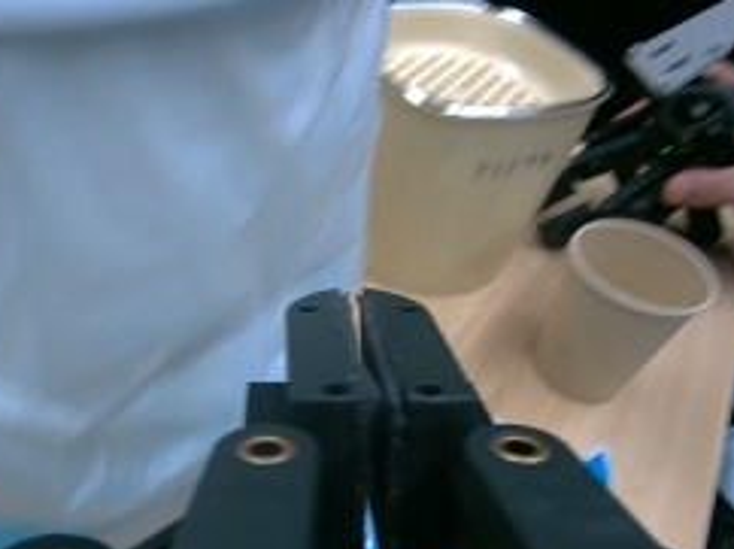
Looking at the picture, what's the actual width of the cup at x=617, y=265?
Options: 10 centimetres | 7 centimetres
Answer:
7 centimetres
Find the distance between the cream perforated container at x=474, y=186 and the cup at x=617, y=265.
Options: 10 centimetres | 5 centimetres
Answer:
10 centimetres
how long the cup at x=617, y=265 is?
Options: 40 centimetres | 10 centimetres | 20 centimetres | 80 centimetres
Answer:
10 centimetres
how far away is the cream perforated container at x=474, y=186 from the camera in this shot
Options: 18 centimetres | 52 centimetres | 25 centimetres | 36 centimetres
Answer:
36 centimetres
